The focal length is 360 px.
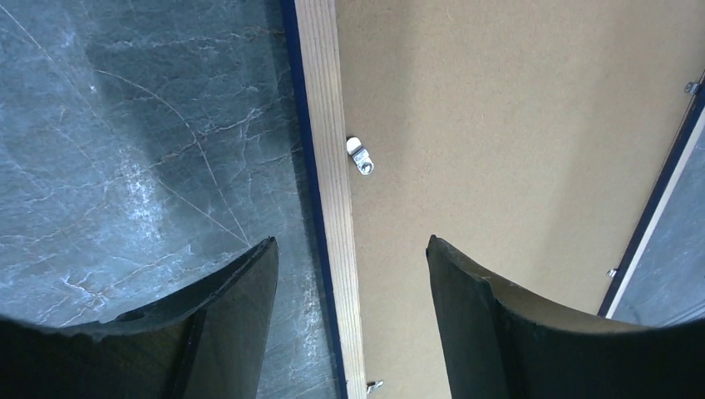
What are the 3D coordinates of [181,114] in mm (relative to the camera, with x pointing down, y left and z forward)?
(-34, 69, 140)

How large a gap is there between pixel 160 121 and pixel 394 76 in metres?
0.099

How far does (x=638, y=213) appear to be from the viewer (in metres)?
0.343

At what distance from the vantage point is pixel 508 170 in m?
0.226

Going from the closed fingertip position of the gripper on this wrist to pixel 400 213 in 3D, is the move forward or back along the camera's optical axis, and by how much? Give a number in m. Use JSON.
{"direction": "forward", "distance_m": 0.055}

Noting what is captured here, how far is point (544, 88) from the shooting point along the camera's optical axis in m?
0.206

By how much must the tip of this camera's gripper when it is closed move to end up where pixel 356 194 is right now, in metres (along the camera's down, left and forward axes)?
(-0.021, -0.001, 0.036)

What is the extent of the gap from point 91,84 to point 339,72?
87 mm

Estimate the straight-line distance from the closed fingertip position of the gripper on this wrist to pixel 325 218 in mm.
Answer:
28

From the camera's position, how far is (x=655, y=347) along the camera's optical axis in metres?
0.041

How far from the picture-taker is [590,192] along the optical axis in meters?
0.284

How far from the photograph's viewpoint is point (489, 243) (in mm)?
254

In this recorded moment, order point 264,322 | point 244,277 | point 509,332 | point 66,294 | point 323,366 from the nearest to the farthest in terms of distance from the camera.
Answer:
point 509,332
point 244,277
point 264,322
point 66,294
point 323,366

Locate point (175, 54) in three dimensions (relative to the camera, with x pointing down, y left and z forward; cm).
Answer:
(-5.3, 6.7, 13.0)

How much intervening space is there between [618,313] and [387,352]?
0.387 meters

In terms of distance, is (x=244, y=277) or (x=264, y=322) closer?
(x=244, y=277)

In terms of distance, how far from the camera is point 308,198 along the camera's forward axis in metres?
0.184

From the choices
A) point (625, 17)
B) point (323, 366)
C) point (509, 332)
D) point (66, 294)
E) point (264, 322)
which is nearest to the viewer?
point (509, 332)

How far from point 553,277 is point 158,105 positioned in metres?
0.334

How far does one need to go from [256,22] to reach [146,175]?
7.5 centimetres

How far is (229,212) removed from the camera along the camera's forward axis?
16.8 centimetres

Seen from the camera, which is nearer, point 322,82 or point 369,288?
point 322,82

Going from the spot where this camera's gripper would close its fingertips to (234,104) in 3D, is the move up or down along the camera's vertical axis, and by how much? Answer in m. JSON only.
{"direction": "up", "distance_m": 0.058}

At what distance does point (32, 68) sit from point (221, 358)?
112 millimetres

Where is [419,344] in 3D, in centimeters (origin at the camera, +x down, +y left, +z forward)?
(11.2, -4.8, 28.1)

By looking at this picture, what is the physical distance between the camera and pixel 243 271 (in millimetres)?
104
